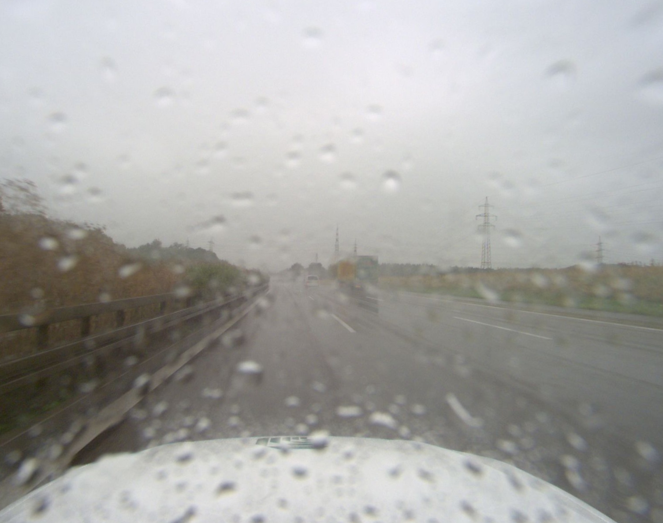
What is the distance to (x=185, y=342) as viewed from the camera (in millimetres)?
9335

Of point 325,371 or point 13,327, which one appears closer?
point 13,327

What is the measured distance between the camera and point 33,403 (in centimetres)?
416

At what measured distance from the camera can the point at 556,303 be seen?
24009mm

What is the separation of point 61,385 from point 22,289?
4.52ft

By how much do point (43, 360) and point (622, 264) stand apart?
3201 cm

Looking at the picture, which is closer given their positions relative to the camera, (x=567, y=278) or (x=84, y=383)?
(x=84, y=383)

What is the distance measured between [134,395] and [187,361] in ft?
7.62

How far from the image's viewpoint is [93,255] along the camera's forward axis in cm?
667

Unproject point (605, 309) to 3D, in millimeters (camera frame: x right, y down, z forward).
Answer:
(11947, 2128, 20334)

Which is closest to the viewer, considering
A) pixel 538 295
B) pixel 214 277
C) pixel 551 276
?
pixel 214 277

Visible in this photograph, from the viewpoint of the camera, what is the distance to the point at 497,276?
39.8 metres

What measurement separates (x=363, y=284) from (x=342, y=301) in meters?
2.81

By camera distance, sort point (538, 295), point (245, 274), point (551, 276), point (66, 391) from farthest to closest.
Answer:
point (551, 276)
point (538, 295)
point (245, 274)
point (66, 391)

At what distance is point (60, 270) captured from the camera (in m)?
5.24

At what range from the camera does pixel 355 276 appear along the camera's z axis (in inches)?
1807

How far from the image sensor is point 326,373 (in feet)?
21.4

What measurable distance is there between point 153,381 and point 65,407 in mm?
1601

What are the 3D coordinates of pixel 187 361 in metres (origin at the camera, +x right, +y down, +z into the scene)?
(-2.67, 1.80, 7.52)

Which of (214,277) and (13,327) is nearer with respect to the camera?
(13,327)

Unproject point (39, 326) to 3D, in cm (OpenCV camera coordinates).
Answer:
(-357, 78, 481)

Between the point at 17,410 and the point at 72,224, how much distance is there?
15.2ft

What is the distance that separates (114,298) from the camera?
22.0 feet
